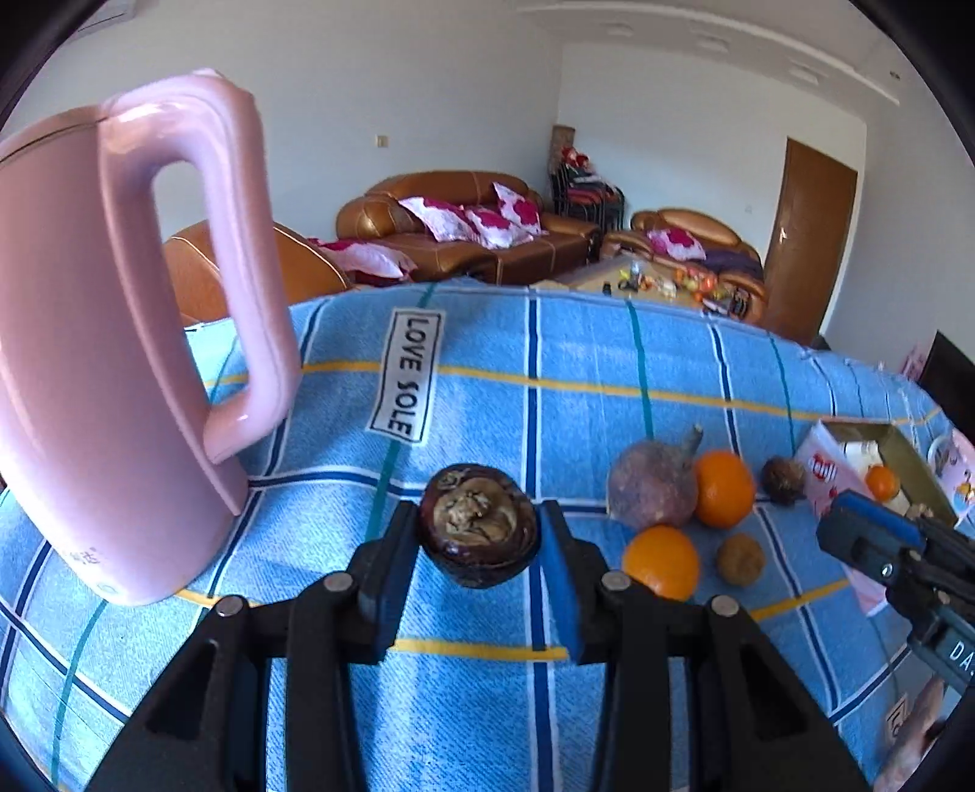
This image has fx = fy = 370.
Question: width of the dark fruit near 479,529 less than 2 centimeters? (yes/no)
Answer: No.

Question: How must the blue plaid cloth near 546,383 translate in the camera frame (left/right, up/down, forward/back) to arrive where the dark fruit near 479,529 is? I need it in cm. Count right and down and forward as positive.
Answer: (-4.4, 5.2, -13.0)

